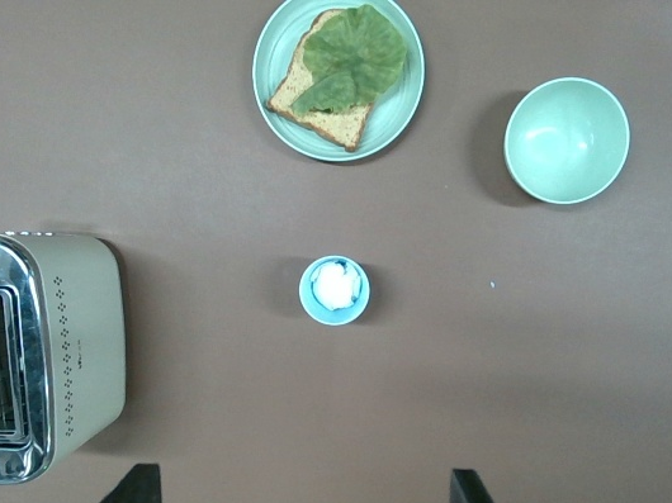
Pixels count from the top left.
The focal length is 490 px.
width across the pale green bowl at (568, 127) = 13.2 centimeters
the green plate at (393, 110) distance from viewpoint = 58.4 centimeters
